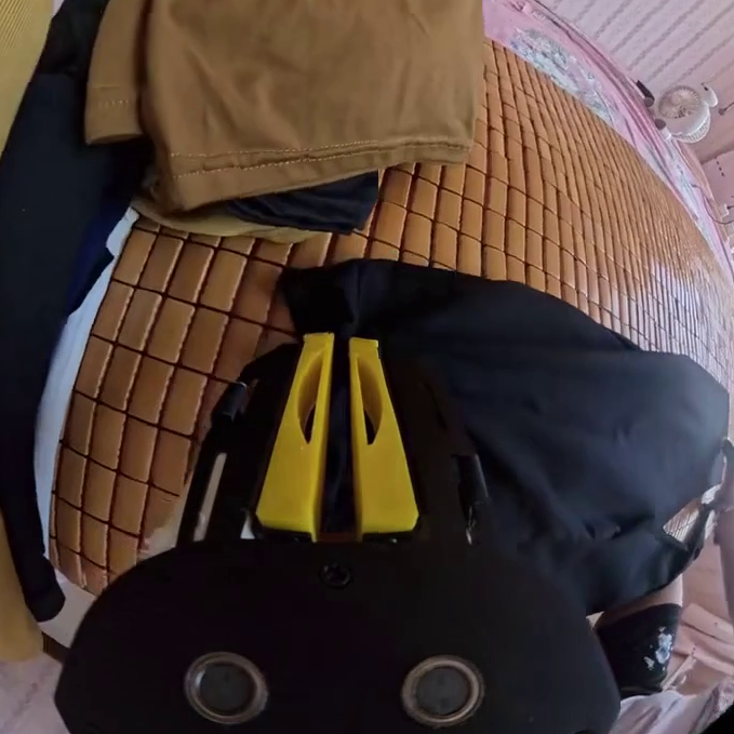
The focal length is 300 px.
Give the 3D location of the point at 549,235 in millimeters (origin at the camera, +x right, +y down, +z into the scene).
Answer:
(185, -126, 255)

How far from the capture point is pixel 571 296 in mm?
254

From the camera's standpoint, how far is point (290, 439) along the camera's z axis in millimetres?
78

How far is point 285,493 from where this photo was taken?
0.219 feet

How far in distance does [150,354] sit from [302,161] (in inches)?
5.51

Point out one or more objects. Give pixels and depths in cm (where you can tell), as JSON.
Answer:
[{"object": "tan garment", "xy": [301, 12]}, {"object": "bamboo mat", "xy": [182, 293], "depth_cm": 16.2}, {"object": "black pants", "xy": [537, 411]}]

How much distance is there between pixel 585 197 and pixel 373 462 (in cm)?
42.2

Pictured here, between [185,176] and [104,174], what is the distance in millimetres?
37

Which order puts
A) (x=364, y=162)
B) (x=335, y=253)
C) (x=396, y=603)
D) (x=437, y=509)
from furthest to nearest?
(x=335, y=253) > (x=364, y=162) > (x=437, y=509) > (x=396, y=603)

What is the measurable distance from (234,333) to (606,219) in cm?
45.8

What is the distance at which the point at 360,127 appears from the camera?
11.4 centimetres

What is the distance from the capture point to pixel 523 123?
0.271 meters

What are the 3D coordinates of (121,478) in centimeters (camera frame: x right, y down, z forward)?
(-14.9, 7.4, 14.4)

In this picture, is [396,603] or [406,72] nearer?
[396,603]

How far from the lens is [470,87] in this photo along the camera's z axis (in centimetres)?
13.9

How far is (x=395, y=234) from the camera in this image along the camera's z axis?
8.01 inches

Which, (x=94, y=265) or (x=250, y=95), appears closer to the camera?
(x=250, y=95)

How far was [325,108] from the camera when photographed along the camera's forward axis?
97 millimetres
